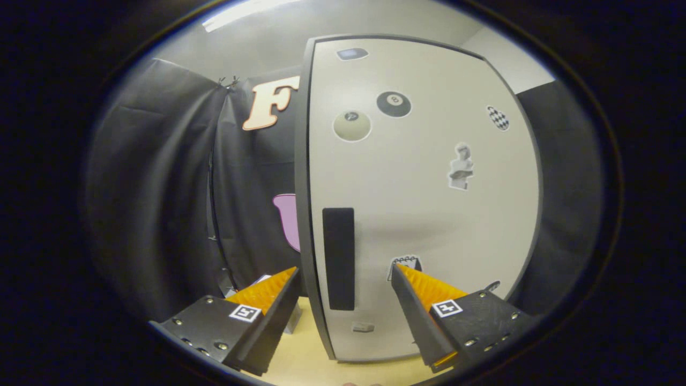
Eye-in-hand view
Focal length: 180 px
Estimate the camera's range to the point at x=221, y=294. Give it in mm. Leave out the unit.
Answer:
692
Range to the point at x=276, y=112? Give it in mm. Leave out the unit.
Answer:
728
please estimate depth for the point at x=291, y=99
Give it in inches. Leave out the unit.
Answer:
28.3
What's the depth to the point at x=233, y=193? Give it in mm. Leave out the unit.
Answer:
774
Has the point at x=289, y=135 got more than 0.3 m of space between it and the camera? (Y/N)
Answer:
Y
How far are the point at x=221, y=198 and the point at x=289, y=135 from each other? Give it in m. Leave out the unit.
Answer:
0.515
